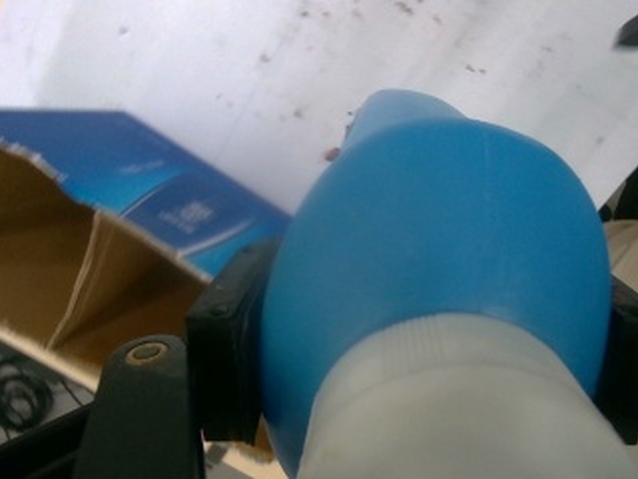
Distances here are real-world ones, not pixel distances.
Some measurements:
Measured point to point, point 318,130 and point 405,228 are 12 inches apart.
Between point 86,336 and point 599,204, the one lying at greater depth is point 599,204.
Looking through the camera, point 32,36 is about 15 inches away.
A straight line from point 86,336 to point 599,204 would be 16 inches long.
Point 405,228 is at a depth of 3 inches.
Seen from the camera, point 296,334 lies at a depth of 3 inches.
